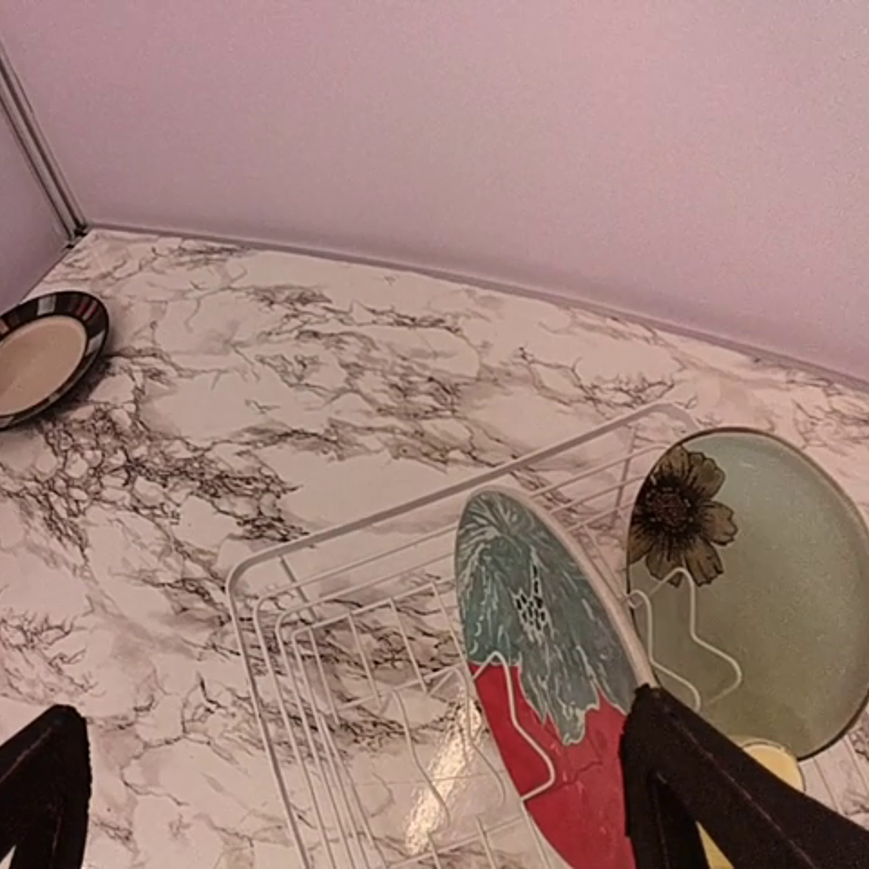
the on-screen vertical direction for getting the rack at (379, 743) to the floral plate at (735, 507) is up
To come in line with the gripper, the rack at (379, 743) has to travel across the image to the left.
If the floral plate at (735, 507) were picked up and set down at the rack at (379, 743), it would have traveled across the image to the left.
